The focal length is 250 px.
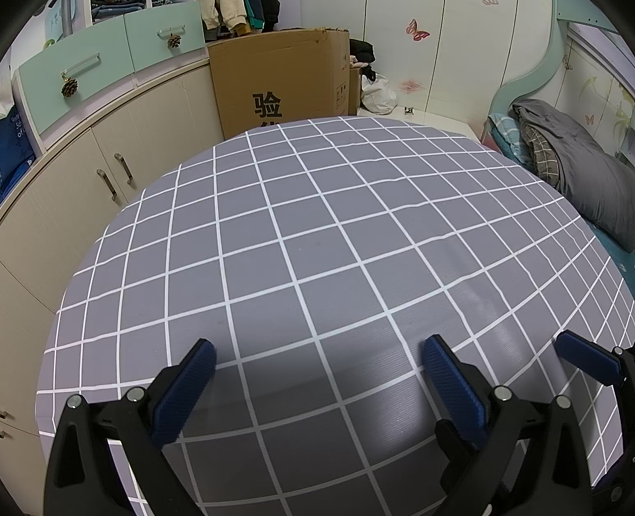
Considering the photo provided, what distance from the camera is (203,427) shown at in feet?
0.286

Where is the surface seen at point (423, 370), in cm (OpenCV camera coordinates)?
(5.1, 5.3, 10.5)

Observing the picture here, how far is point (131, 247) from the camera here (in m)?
0.162

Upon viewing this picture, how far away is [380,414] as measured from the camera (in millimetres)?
92

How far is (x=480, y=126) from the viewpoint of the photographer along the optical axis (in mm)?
1145

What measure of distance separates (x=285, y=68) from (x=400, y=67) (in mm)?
818

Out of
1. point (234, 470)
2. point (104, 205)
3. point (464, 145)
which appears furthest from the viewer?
point (104, 205)

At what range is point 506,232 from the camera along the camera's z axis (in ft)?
0.557

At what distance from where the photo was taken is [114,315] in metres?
0.123

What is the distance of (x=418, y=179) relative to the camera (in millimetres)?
212

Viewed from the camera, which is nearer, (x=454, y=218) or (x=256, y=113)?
(x=454, y=218)

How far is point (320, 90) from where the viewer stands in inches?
27.52

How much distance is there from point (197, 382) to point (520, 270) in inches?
8.36

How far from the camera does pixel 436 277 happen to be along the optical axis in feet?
0.463

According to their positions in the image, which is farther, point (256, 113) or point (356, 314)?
point (256, 113)

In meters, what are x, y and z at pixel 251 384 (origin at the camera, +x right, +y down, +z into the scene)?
(-0.031, 0.058, 0.104)

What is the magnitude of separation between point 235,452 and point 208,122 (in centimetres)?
105.3

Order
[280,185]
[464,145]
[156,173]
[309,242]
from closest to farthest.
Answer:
[309,242] < [280,185] < [464,145] < [156,173]

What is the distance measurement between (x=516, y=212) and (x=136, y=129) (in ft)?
2.782

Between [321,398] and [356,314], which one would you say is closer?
[321,398]

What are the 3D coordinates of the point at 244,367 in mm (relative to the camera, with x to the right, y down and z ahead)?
(-35, 52, 109)

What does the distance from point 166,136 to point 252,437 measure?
86.7 cm

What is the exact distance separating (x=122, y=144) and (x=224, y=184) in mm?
588
